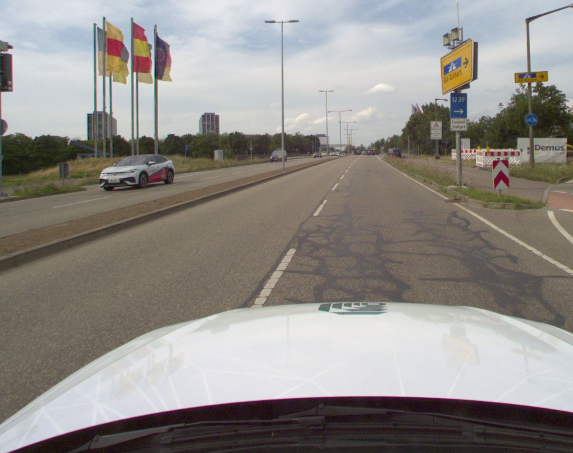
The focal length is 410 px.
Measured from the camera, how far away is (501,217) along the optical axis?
27.5 ft

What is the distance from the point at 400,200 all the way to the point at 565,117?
49880 millimetres

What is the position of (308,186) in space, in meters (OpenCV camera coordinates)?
(0.94, -1.58, 16.62)

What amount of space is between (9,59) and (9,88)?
3.86 feet

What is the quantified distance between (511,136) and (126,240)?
63.1 meters

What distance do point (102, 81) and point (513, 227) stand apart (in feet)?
194

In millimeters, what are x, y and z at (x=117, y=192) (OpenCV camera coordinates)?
(-6912, -1514, 18495)

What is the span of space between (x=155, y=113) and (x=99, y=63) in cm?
994

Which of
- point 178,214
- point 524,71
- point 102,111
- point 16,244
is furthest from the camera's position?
point 102,111

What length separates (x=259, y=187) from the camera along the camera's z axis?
672 inches

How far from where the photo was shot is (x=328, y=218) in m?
8.87

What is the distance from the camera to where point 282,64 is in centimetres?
2715

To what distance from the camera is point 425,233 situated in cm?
720

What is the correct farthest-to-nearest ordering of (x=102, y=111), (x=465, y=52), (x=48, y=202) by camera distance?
(x=102, y=111), (x=48, y=202), (x=465, y=52)

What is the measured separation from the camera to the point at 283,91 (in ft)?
90.4

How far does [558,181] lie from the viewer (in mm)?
16441

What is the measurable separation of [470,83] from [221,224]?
30.1 feet

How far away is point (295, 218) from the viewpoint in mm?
9133

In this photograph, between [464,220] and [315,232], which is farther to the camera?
[464,220]

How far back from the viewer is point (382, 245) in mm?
6405

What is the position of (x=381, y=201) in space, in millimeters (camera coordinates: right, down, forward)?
(2663, -654, 11258)

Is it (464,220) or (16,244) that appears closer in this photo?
(16,244)

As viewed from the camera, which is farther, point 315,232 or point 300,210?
point 300,210
